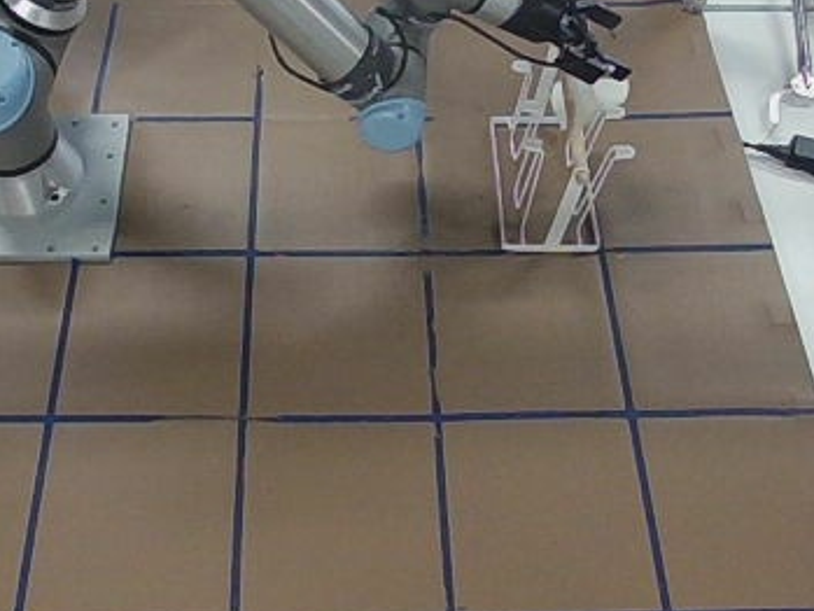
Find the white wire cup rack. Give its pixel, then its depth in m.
(544, 201), 1.212 m
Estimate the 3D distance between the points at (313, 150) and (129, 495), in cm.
55.7
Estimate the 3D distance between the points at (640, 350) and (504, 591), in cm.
35.7
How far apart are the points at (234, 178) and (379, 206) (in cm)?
21.4
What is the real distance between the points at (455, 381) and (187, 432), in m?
0.340
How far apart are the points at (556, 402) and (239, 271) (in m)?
0.448
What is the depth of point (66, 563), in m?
0.979
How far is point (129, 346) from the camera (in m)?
1.117
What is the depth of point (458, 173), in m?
1.248
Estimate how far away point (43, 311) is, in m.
1.140
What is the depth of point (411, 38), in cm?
101.6
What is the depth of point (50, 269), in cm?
117.4
